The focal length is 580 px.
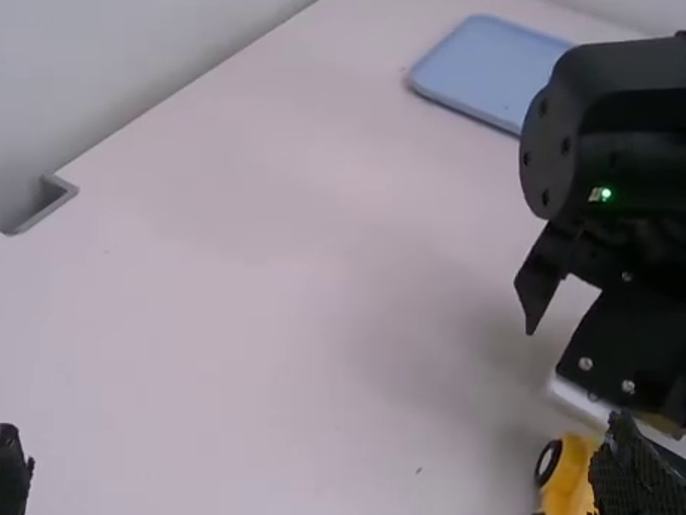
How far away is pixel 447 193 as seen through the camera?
1.690 ft

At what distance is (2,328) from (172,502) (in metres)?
0.153

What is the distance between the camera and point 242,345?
36.5 centimetres

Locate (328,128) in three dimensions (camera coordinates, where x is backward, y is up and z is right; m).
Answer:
(-0.553, 0.123, -0.014)

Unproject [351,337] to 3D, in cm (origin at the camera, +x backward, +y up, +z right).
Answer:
(-38.5, -5.3, 0.5)

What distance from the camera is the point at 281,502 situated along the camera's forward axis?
302 mm

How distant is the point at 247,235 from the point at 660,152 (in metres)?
0.286

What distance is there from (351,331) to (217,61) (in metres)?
0.389

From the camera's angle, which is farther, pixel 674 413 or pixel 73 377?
pixel 73 377

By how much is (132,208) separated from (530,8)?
0.709m

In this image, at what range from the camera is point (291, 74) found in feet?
2.011

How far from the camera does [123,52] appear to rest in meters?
0.488

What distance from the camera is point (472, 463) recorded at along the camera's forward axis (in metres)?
0.340

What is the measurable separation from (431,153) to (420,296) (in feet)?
0.603

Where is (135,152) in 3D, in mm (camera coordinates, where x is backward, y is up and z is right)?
(-478, 89, -175)

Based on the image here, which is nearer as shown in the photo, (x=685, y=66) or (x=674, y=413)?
(x=685, y=66)

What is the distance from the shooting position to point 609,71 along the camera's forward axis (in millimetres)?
211

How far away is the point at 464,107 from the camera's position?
24.19 inches

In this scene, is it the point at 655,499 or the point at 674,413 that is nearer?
the point at 655,499

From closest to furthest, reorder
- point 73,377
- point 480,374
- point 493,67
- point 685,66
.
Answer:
1. point 685,66
2. point 73,377
3. point 480,374
4. point 493,67

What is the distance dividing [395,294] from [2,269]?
0.883 feet

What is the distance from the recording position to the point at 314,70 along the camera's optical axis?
0.626 meters

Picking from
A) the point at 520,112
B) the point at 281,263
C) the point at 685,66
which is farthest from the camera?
the point at 520,112
